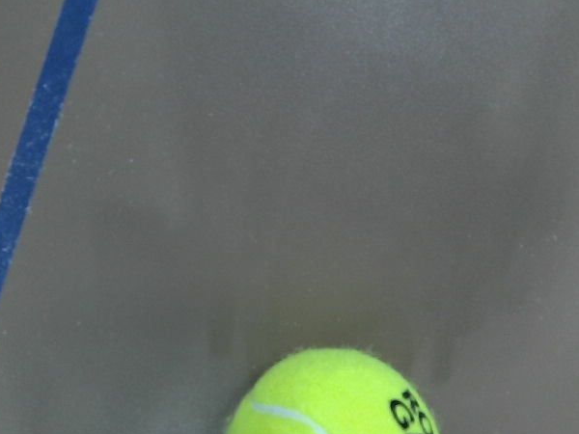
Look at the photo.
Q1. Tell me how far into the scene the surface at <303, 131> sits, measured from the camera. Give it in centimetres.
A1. about 15.8 centimetres

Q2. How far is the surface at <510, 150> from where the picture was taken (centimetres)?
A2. about 16.3 centimetres

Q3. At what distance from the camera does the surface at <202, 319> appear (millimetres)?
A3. about 169 millimetres

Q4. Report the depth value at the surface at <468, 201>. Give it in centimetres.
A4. about 16.5 centimetres

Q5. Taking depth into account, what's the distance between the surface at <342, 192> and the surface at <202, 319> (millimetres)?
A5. about 71 millimetres

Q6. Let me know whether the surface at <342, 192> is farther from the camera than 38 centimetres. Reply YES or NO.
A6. NO

